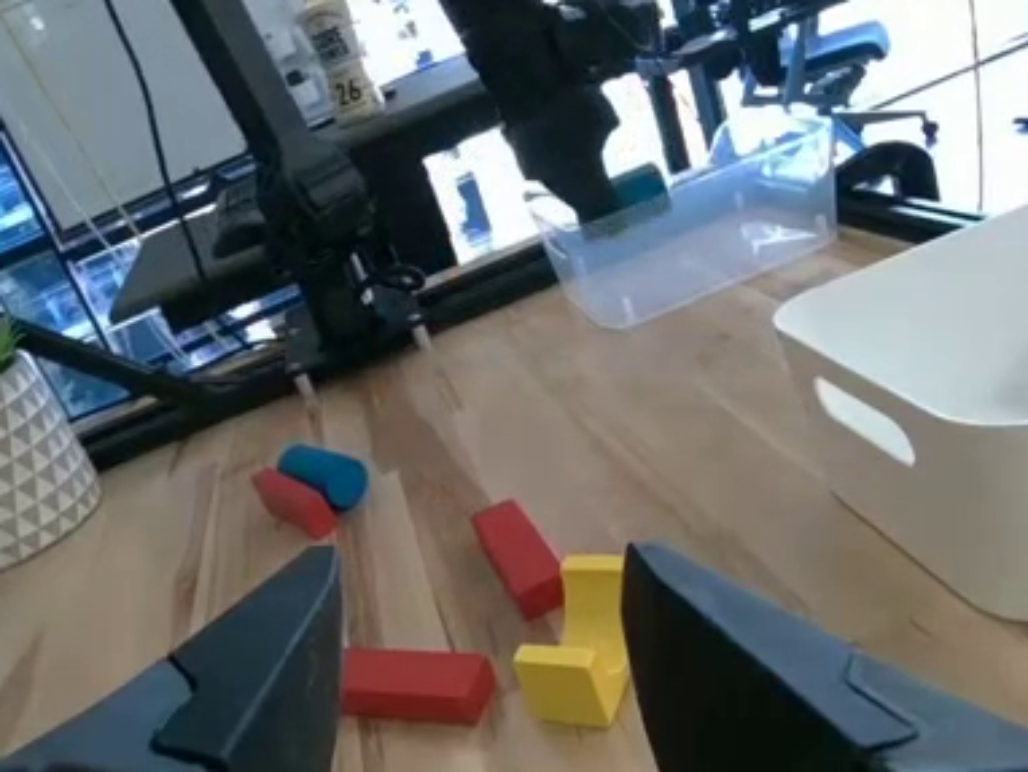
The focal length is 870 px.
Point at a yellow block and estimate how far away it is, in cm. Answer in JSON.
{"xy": [574, 671], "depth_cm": 30.0}
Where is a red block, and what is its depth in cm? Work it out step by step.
Location: (402, 684)
Edge pixels: (414, 718), (420, 651)
Span in the image = sqrt((420 - 414)^2 + (718 - 651)^2) = 67 px
Actual span: about 2.6 cm
Distance = focal length * actual span / span in the image = 870 * 2.6 / 67 = 33.8 cm
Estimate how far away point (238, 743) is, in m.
0.062
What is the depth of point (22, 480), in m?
0.628
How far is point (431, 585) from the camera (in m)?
0.423
